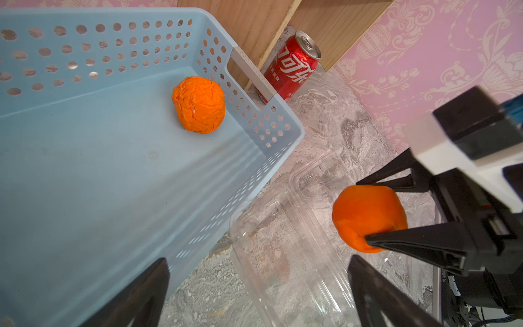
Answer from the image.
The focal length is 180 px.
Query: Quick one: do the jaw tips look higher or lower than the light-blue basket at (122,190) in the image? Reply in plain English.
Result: The jaw tips are lower in the image.
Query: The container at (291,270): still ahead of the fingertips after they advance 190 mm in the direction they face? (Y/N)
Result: N
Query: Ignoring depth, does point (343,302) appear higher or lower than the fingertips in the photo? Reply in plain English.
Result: In the photo, point (343,302) appears lower than the fingertips.
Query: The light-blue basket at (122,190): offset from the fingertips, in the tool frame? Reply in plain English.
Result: Move 141 mm left, 22 mm down and 93 mm forward.
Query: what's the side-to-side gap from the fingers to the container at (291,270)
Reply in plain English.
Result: Roughly 43 mm right.
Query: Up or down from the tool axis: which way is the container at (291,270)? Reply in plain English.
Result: For pointing at the container at (291,270), the required vertical shift in gripper coordinates is down.
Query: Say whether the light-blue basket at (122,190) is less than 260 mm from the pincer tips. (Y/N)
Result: Y
